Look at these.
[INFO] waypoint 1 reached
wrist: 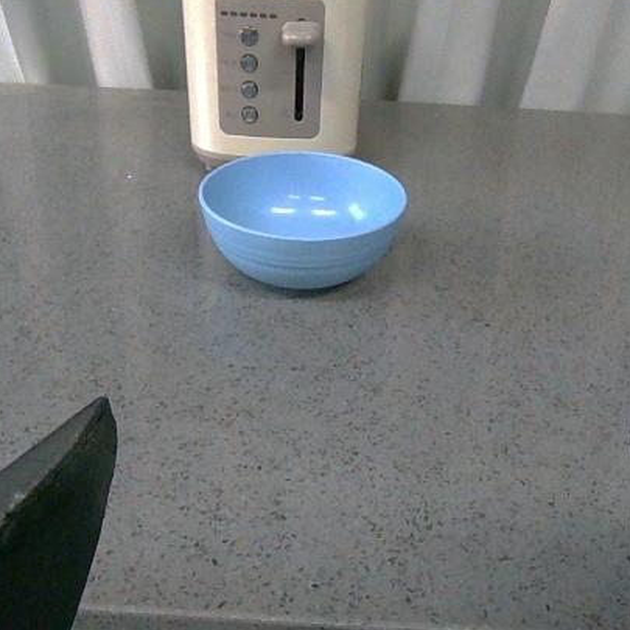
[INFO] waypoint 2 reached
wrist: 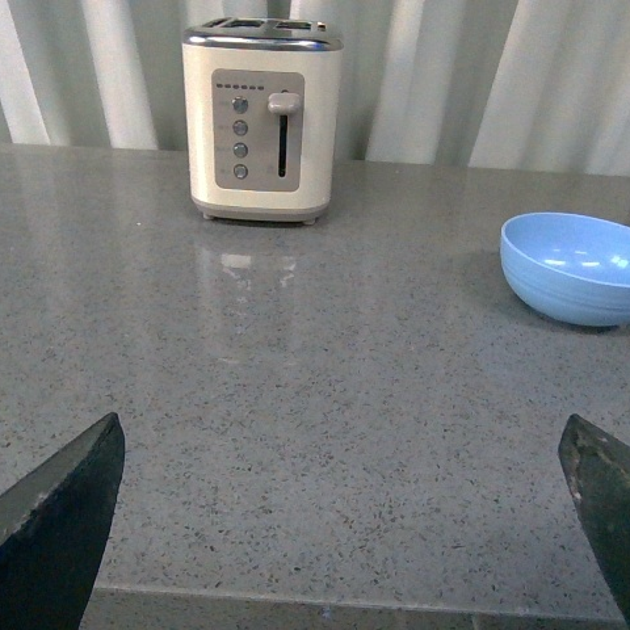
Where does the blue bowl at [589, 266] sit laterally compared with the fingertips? 25.4 centimetres to the right.
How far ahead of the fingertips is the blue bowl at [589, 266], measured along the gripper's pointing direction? About 33.8 centimetres.
